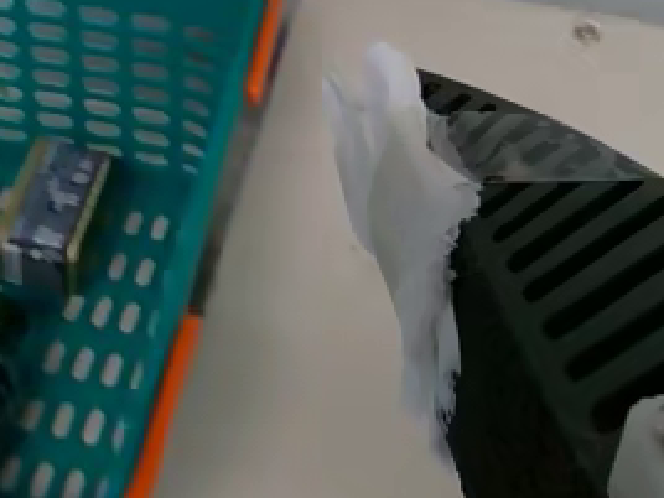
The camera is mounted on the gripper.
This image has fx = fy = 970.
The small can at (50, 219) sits 56.9 cm from the camera.
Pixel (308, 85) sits 54.3 cm from the camera.
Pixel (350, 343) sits 45.3 cm from the camera.
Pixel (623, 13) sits 65.0 cm from the camera.
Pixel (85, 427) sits 55.4 cm from the camera.
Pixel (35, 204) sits 57.5 cm from the camera.
